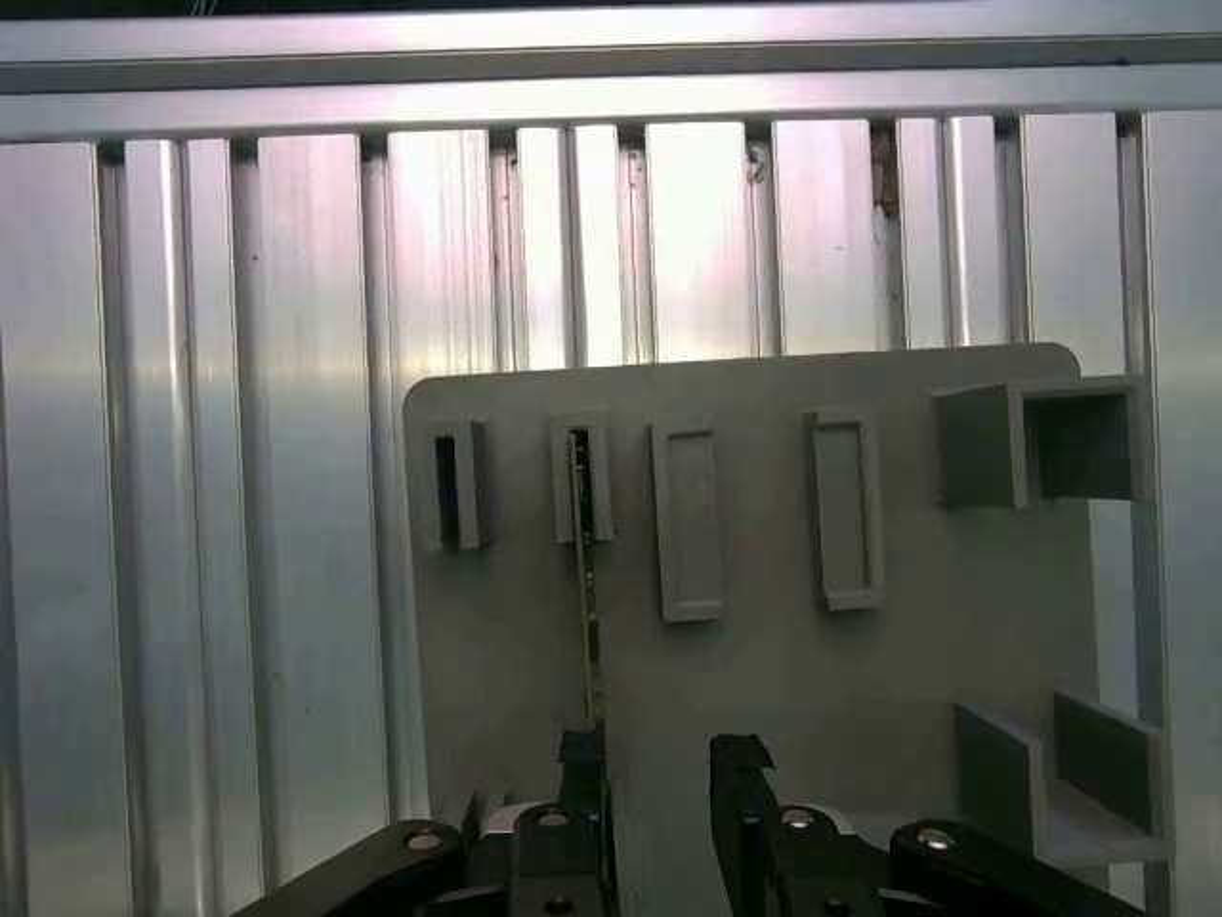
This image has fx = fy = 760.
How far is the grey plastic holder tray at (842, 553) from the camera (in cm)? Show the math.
Real size ≈ 20.4 cm
Edge pixels: (423, 654), (1092, 617)
Size in the image = sqrt((1092 - 423)^2 + (654 - 617)^2) = 670 px
Depth = focal length * real size / size in the image = 760 * 20.4 / 670 = 23.1 cm
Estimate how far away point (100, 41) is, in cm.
22.7
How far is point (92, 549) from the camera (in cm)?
22.8
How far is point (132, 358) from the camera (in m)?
0.23
